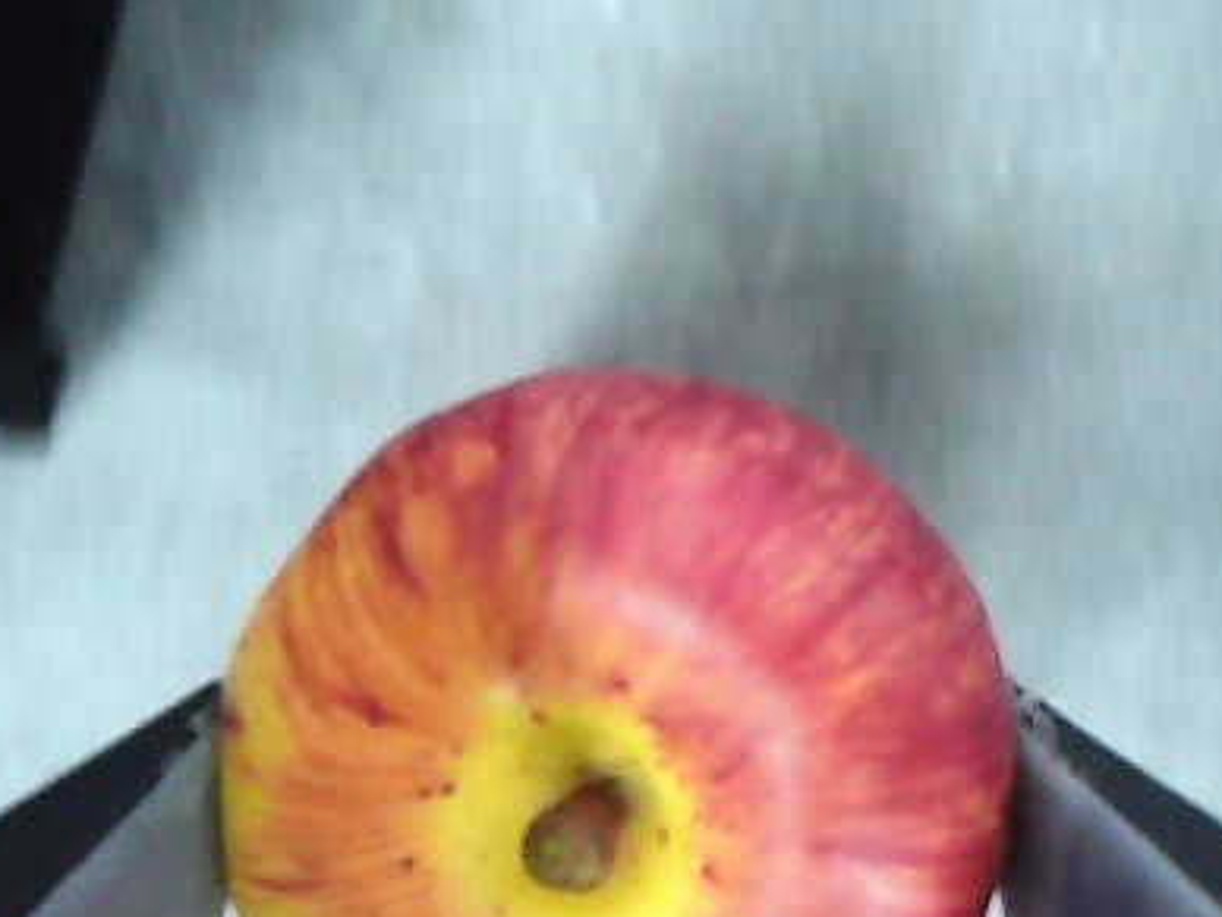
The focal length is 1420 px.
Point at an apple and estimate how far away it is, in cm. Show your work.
Position in the image: (618, 704)
Endpoints: (222, 765), (1012, 765)
Size in the image = 1012 - 222 = 790 px
True size: about 6.2 cm
Distance = focal length * true size / size in the image = 1420 * 6.2 / 790 = 11.1 cm
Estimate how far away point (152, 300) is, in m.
0.185
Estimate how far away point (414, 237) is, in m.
0.180
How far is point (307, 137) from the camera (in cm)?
18.3
